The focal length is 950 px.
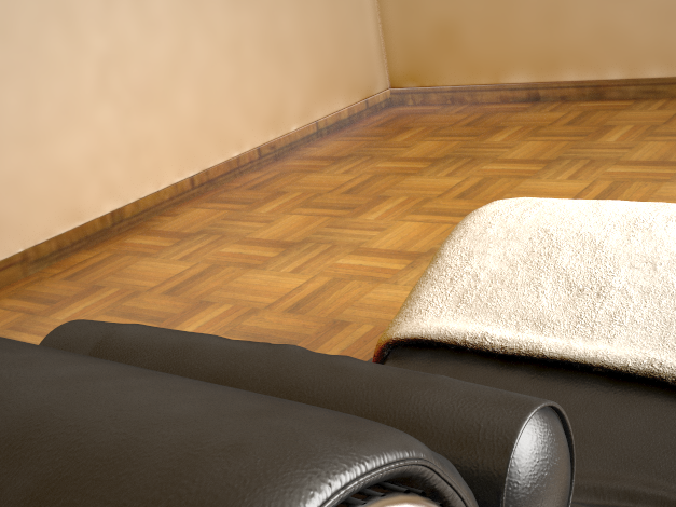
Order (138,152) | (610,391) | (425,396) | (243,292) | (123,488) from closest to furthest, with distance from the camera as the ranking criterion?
(123,488)
(425,396)
(610,391)
(243,292)
(138,152)

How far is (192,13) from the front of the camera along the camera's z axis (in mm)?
4105

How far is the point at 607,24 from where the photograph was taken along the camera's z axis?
15.0 feet

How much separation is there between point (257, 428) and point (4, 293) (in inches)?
119

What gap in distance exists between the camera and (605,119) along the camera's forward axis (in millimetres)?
4328

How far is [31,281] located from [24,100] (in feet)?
2.17

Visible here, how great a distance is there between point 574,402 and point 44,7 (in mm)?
2802

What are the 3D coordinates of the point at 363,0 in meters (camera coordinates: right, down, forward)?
(0.14, -1.38, 5.14)

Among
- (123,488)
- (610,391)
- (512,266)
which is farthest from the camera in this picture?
(512,266)

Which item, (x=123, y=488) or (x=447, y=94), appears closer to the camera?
(x=123, y=488)

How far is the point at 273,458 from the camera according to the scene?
521 mm

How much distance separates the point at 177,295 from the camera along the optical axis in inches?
121

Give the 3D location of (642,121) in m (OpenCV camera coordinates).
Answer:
(1.33, -0.58, 4.19)

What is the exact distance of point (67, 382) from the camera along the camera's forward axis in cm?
66

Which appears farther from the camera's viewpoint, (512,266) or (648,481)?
(512,266)

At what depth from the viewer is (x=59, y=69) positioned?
356cm

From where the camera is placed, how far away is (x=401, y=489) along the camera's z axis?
562mm

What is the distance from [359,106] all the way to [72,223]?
2.01 meters

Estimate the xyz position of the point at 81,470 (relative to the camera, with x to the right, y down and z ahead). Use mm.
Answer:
(-148, 125, 550)

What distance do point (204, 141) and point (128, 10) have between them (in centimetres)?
69

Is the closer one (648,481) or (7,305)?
(648,481)

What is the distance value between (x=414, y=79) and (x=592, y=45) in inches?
41.0

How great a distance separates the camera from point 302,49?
187 inches
